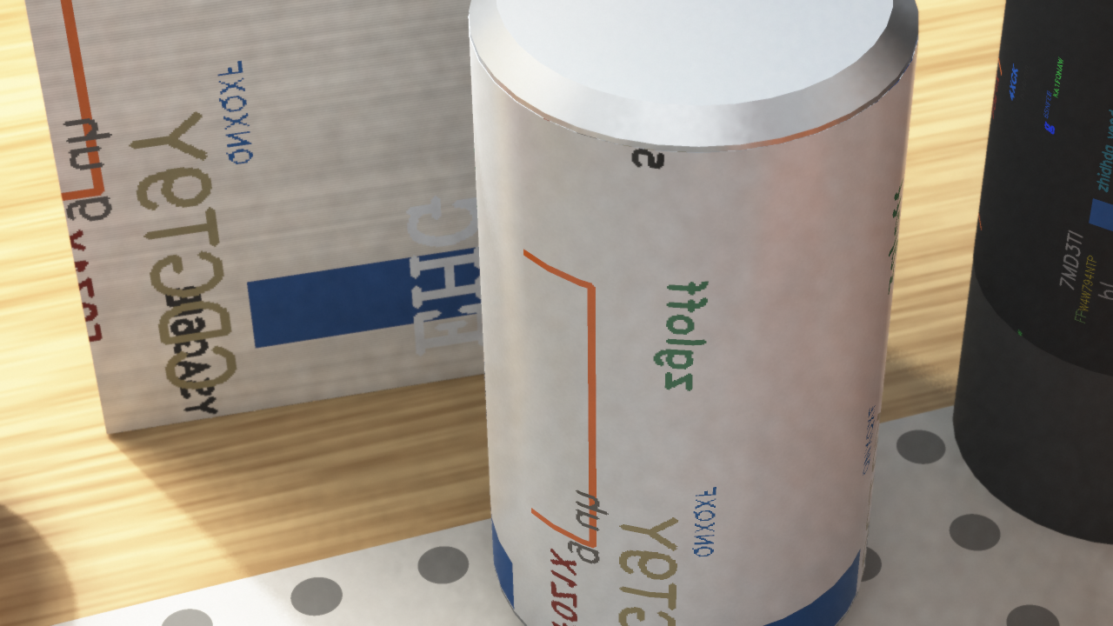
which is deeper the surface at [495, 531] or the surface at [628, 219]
That's the surface at [495, 531].
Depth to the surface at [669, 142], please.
Its depth is about 33.2 centimetres.
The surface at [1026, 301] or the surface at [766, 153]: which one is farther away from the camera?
The surface at [1026, 301], it's more distant.
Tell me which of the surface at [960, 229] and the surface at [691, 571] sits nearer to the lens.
The surface at [691, 571] is nearer.
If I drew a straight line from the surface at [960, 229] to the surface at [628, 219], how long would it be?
They're about 17.8 centimetres apart.
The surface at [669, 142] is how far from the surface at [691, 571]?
The distance is about 8.6 centimetres.
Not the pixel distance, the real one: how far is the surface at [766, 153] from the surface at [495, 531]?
approx 11.1 centimetres
